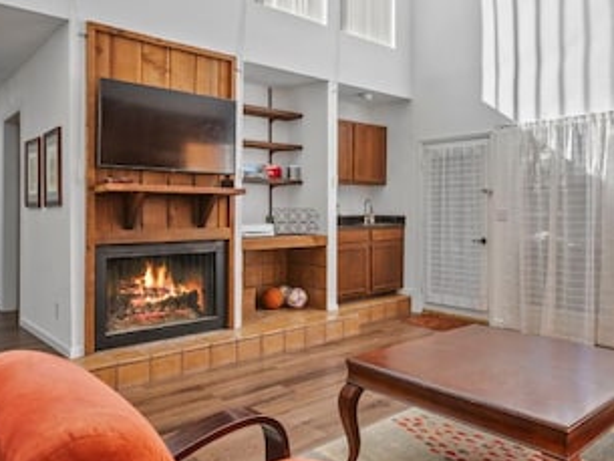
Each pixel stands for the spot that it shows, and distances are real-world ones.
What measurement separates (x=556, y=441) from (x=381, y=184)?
15.8 feet

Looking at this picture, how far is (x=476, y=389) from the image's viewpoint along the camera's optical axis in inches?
81.2

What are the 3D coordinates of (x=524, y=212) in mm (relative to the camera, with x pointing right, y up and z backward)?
(2161, 178, -4858)

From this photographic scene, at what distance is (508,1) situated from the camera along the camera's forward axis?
5033 mm

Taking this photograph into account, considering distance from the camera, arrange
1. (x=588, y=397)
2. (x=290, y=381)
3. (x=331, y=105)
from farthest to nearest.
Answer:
(x=331, y=105) → (x=290, y=381) → (x=588, y=397)

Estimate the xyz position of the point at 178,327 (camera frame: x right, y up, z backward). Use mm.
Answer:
(-1009, -780, -4333)

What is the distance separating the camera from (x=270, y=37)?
483 centimetres

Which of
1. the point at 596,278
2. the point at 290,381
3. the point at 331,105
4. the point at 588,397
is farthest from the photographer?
the point at 331,105

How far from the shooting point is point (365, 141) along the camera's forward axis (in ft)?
19.8

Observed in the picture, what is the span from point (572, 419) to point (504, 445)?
3.49 feet

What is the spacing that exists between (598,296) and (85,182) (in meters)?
4.33

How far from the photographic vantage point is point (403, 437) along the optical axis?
2752 millimetres

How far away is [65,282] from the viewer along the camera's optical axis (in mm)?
3939

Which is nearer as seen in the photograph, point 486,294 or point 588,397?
point 588,397

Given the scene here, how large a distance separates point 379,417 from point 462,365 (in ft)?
2.78

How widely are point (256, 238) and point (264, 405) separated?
6.45 ft

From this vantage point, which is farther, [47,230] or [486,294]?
[486,294]

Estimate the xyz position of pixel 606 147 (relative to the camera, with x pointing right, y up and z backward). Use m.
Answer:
(2.65, 0.72, -4.25)

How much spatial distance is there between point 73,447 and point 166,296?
383 cm

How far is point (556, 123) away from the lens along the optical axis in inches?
182

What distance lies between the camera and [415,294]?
236 inches

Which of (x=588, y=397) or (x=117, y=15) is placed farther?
(x=117, y=15)

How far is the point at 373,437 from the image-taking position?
2765mm
